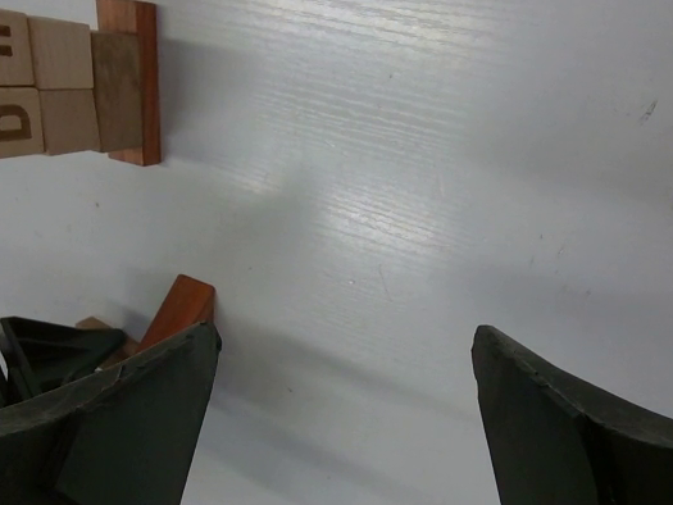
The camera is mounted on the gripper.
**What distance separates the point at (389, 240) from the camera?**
10.4 inches

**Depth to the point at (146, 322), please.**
14.6 inches

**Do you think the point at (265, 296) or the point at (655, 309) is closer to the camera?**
the point at (655, 309)

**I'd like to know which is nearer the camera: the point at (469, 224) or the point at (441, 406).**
the point at (469, 224)

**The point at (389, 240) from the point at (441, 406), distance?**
4.0 inches

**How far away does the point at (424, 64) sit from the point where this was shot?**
9.0 inches

